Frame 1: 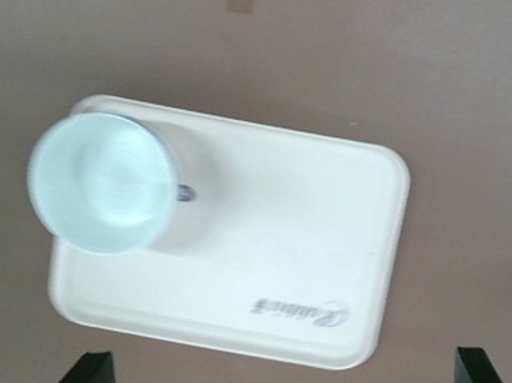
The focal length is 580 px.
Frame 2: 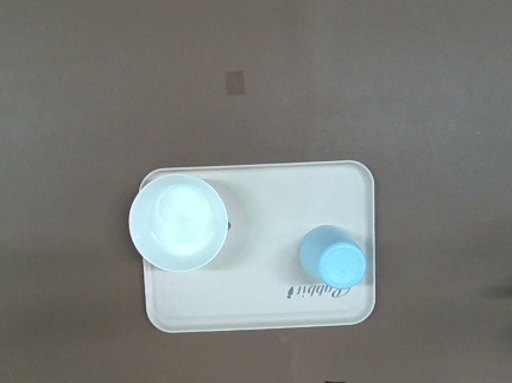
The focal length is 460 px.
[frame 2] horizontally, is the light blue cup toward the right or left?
Right
